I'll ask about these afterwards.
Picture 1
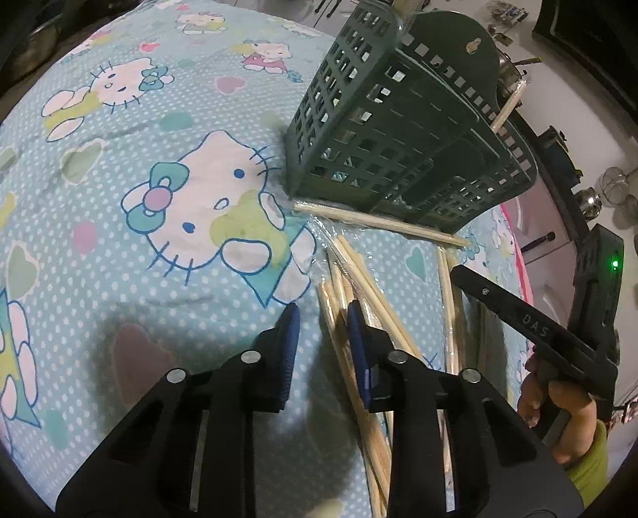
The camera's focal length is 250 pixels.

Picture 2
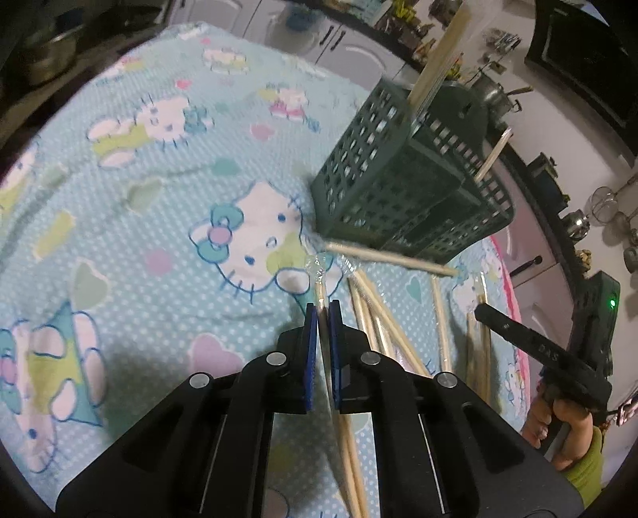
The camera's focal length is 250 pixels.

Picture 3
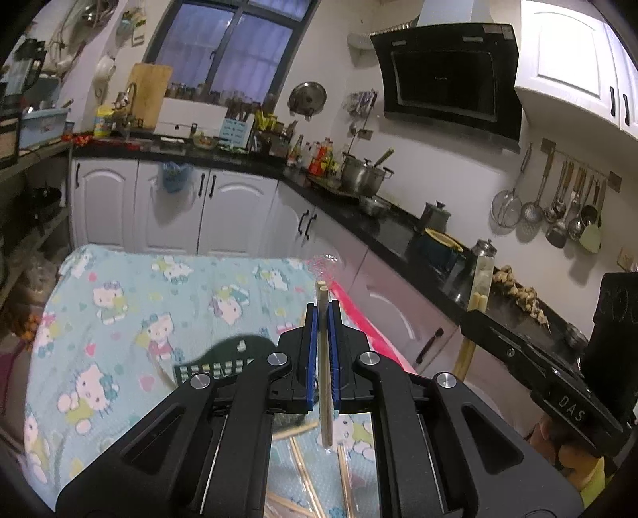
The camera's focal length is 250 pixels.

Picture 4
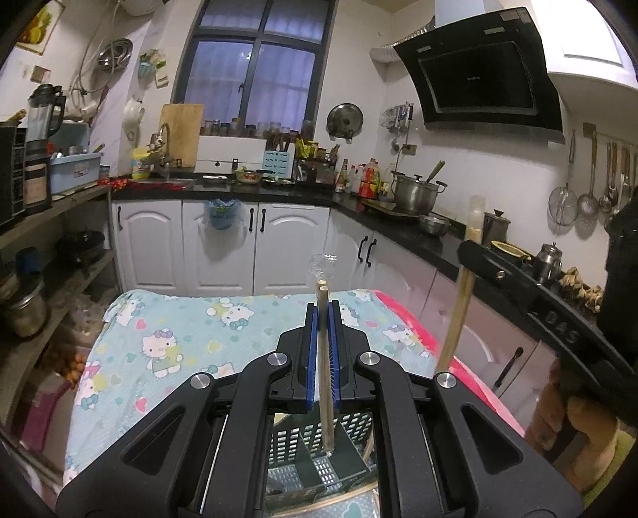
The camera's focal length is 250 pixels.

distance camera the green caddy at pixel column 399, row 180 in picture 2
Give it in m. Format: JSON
{"result_m": 0.148}
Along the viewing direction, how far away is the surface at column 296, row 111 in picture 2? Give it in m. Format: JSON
{"result_m": 0.284}
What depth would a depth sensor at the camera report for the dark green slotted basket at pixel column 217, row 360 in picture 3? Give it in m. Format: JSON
{"result_m": 0.257}
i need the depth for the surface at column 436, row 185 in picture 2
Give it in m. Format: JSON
{"result_m": 0.152}
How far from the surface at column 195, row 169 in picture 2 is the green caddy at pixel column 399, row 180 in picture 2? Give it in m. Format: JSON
{"result_m": 0.150}
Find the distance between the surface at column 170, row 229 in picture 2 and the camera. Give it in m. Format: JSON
{"result_m": 0.136}
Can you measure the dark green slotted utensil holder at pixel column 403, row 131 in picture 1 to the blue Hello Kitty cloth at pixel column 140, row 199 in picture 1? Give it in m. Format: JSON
{"result_m": 0.139}
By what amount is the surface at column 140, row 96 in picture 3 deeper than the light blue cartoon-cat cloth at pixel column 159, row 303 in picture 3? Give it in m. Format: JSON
{"result_m": 0.611}
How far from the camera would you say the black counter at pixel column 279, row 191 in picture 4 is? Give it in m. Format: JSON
{"result_m": 1.365}
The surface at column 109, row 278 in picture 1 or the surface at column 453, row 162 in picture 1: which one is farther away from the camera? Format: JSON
{"result": "surface at column 453, row 162 in picture 1"}
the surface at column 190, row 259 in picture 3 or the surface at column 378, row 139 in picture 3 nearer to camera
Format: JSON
{"result": "surface at column 190, row 259 in picture 3"}
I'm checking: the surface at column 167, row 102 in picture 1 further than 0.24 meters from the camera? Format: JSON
{"result": false}
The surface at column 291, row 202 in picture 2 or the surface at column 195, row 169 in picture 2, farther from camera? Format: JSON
{"result": "surface at column 291, row 202 in picture 2"}
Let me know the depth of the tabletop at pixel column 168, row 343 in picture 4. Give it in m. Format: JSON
{"result_m": 0.404}
